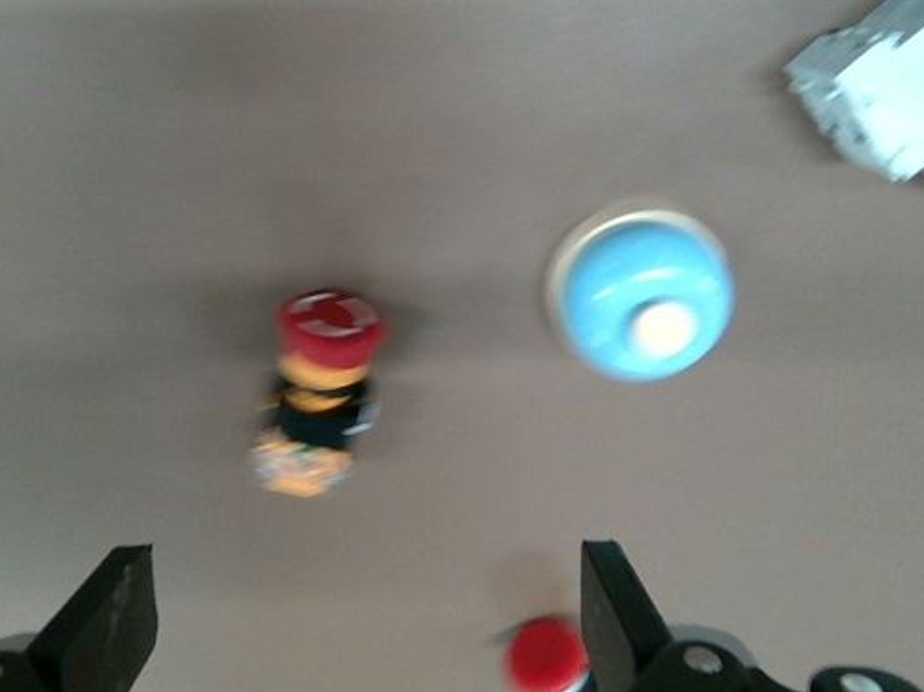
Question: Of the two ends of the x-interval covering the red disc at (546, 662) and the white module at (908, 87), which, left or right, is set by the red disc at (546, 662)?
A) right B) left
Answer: B) left

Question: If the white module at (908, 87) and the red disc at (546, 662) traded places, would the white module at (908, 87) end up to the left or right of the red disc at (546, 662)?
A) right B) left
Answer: B) left

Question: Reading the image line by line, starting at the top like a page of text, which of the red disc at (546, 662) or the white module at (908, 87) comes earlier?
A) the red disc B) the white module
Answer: B) the white module

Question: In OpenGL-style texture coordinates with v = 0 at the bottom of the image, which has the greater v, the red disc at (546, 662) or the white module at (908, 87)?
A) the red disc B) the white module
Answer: B) the white module

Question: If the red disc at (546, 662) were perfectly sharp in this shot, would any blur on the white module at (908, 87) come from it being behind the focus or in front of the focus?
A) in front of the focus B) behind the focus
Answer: A) in front of the focus

